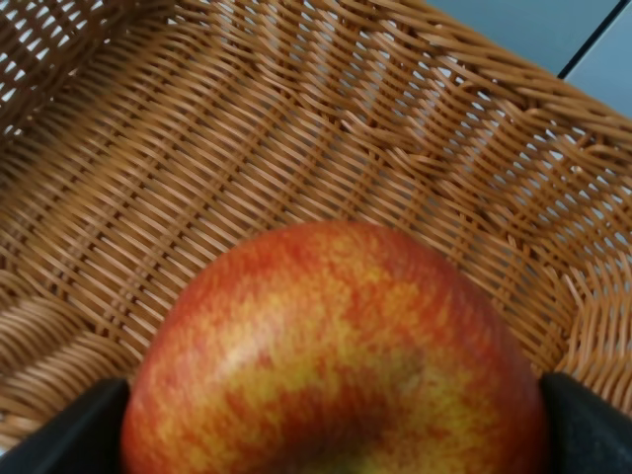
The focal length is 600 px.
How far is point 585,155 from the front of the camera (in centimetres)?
24.7

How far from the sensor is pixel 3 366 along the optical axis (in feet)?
0.614

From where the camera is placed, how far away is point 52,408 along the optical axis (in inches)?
7.10

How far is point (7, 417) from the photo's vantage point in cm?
17.1

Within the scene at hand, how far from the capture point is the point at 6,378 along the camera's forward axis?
18.3cm

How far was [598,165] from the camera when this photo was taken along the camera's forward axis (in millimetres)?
246
